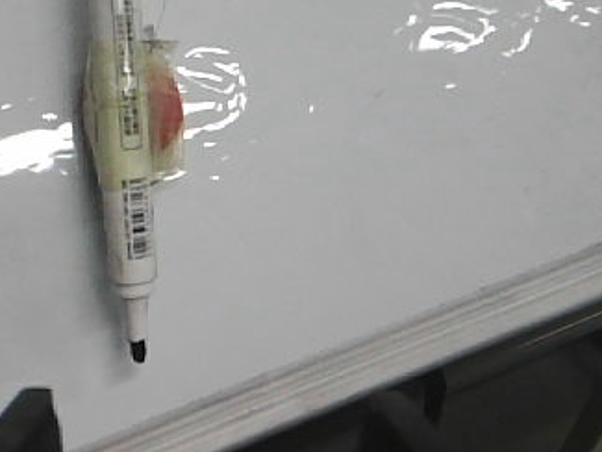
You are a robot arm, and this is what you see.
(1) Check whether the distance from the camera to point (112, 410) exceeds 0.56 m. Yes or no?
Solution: no
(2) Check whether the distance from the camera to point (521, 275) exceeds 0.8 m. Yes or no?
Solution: no
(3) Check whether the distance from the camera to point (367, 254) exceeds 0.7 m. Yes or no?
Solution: no
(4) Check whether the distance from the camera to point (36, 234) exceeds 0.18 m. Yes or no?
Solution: yes
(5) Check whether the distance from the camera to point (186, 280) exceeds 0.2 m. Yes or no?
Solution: yes
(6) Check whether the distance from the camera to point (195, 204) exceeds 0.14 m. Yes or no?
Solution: yes
